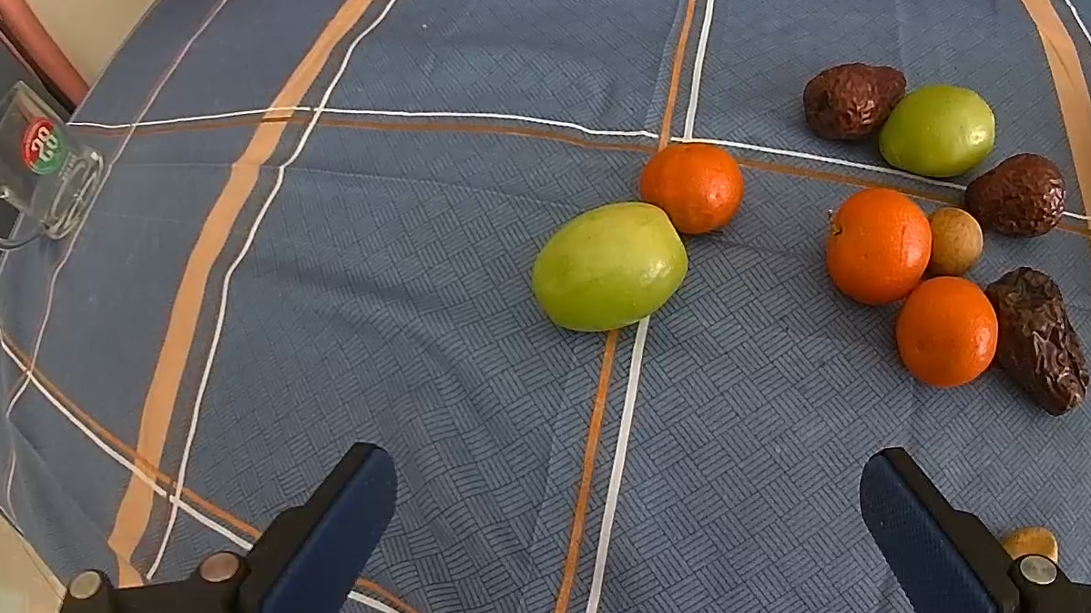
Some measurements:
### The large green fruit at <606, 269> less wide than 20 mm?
no

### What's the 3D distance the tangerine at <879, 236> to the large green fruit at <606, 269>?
86 mm

